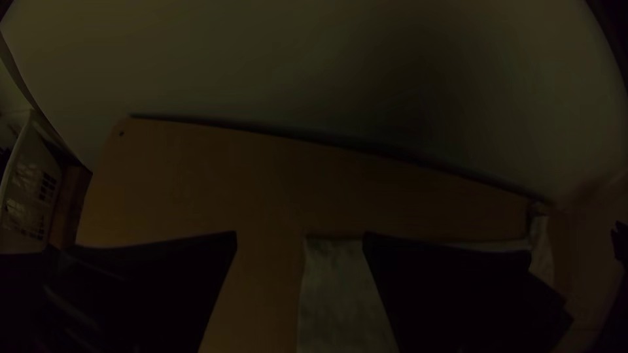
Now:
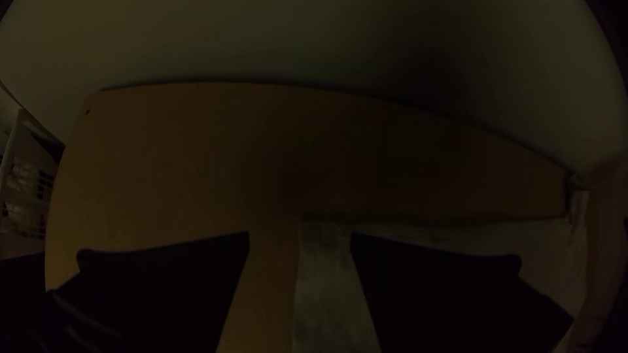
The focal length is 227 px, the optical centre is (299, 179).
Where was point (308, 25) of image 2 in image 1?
[318, 95]
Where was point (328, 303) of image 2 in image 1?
[323, 293]
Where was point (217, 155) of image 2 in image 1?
[247, 187]
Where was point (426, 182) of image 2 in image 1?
[393, 213]
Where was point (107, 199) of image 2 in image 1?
[150, 212]
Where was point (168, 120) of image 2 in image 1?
[205, 155]
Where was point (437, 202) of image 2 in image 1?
[401, 227]
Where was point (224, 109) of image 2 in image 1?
[251, 152]
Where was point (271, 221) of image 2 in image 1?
[286, 236]
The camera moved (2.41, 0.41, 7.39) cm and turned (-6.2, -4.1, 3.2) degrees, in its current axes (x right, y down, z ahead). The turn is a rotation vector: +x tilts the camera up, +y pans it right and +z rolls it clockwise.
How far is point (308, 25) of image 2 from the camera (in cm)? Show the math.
Same point in image 1: (318, 95)
Lens distortion: too large to triangulate
Estimated depth: about 14.8 cm
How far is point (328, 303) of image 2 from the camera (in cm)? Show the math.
Same point in image 1: (323, 293)
Lens distortion: too large to triangulate
Estimated depth: about 13.3 cm
